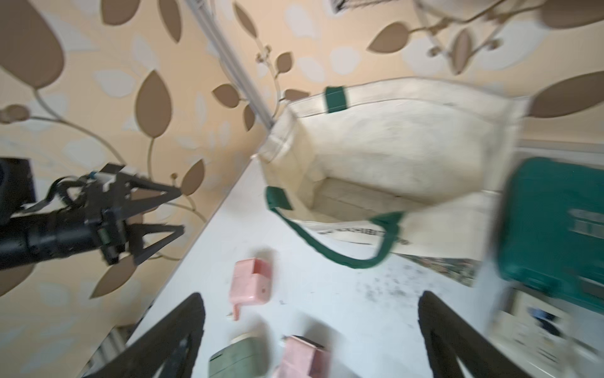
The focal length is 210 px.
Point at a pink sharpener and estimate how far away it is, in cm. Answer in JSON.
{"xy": [250, 285], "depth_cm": 42.6}
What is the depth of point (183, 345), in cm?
8.4
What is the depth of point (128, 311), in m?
0.569
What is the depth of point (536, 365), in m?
0.234
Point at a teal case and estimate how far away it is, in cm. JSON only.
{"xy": [550, 256], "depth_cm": 26.8}
